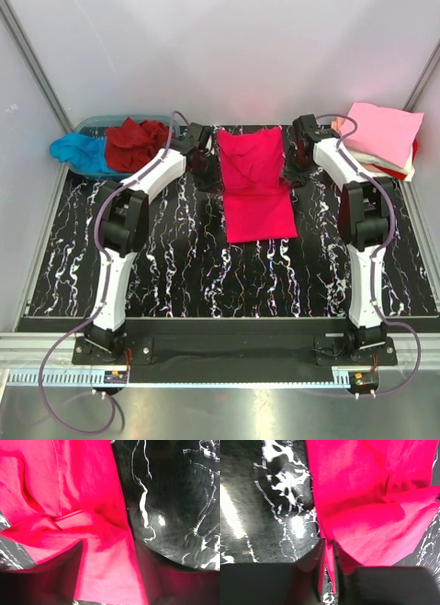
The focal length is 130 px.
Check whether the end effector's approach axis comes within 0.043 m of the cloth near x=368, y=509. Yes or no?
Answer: no
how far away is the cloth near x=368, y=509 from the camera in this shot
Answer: 0.195 m
